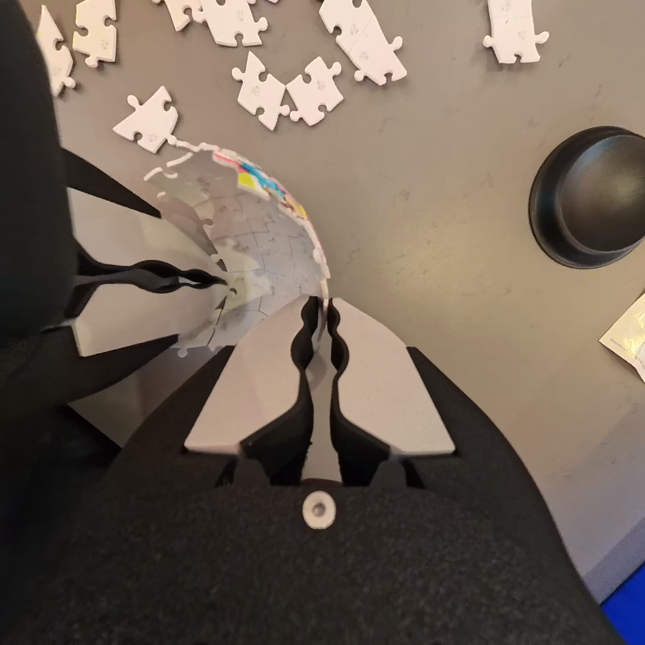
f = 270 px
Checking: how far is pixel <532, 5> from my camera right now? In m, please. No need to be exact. 0.17 metres
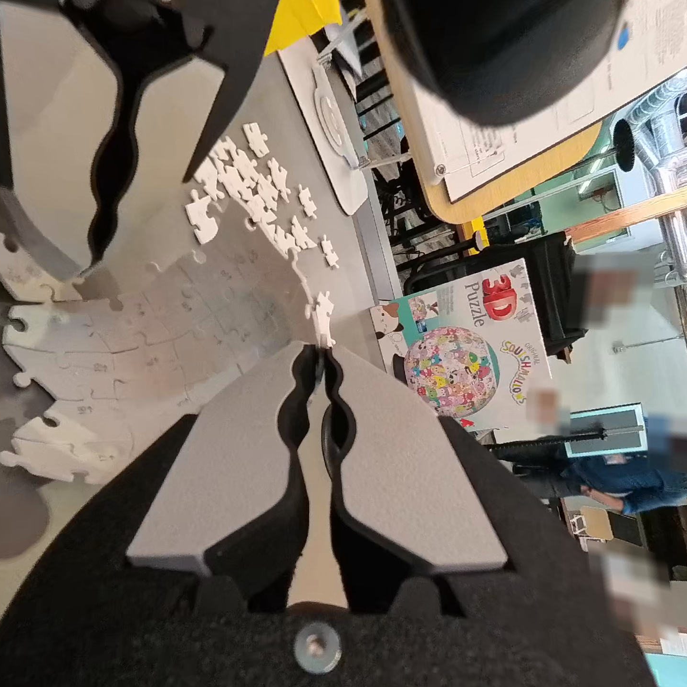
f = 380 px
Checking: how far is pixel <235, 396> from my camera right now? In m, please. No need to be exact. 0.10 metres
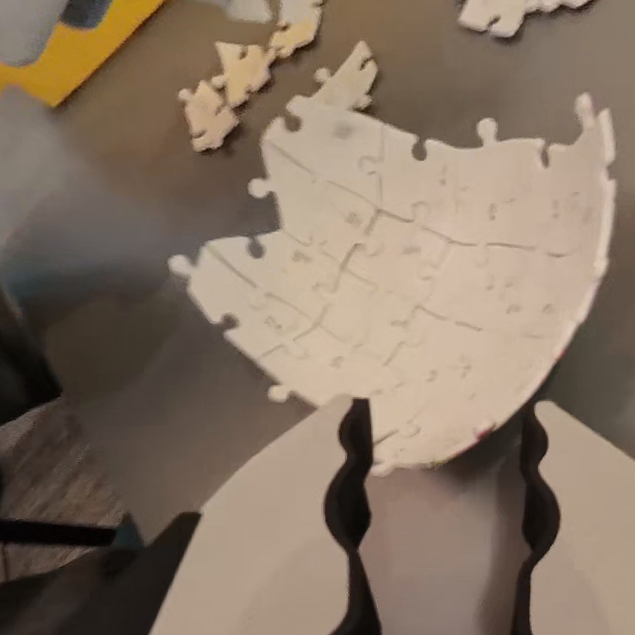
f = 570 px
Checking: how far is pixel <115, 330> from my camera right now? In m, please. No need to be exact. 0.30 metres
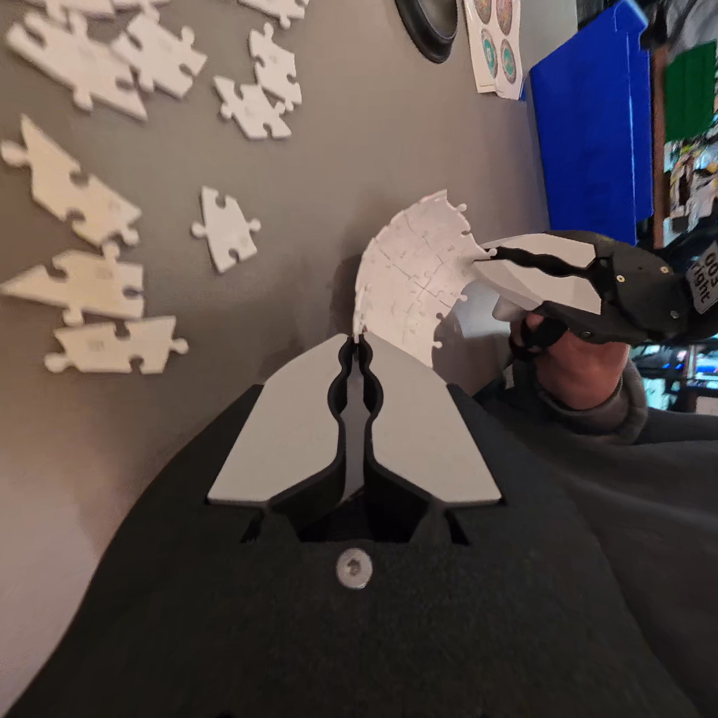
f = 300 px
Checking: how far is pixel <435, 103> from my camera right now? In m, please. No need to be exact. 0.28 metres
